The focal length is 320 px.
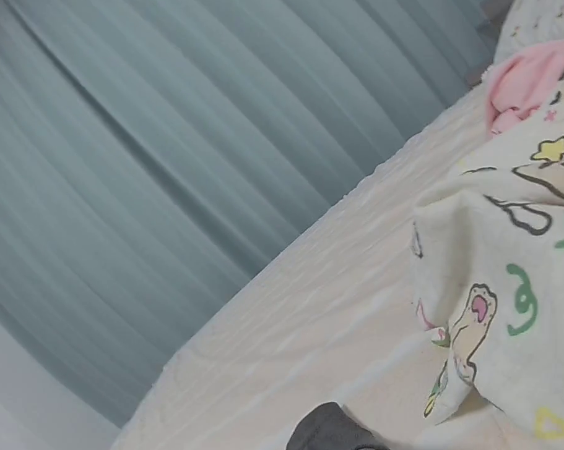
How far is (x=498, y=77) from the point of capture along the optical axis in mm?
224

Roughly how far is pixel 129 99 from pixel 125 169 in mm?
315

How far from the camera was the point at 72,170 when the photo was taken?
5.110 feet

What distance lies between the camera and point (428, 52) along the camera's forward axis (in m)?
1.194

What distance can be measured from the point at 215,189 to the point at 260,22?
2.341 ft

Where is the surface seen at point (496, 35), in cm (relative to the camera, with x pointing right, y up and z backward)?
(81.3, 83.8, -108.2)

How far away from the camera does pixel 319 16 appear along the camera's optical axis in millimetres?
1213

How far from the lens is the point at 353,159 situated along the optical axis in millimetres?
1321

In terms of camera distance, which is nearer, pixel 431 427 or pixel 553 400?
pixel 553 400

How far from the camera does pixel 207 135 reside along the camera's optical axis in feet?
4.620

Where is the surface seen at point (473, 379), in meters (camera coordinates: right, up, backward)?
(0.062, -0.049, -0.084)

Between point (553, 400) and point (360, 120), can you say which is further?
point (360, 120)

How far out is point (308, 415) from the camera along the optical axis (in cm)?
19.4

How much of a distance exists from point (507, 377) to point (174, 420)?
0.597m

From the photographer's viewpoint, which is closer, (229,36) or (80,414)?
(229,36)

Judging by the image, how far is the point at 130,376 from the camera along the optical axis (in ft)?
6.177

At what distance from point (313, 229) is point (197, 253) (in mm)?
790

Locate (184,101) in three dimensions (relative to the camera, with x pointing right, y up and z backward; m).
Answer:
(-0.422, 0.533, -1.391)

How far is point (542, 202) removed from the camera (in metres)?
0.080

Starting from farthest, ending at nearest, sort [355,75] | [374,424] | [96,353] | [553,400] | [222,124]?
[96,353] → [222,124] → [355,75] → [374,424] → [553,400]

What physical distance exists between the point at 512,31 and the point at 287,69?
822mm

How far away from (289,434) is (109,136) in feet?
5.332

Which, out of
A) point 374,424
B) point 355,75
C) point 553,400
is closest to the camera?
point 553,400
